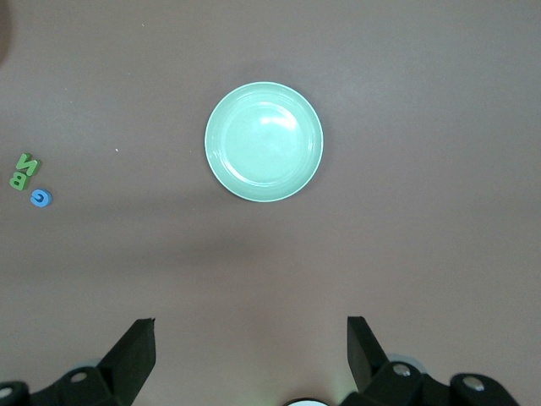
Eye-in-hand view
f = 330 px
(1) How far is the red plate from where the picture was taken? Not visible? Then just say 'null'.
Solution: null
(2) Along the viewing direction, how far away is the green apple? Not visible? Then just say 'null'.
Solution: null
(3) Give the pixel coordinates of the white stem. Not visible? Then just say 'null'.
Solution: null
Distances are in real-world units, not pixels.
(4) Length of the straight line joining pixel (x=467, y=257) and pixel (x=290, y=288)?
Solution: 33.8cm
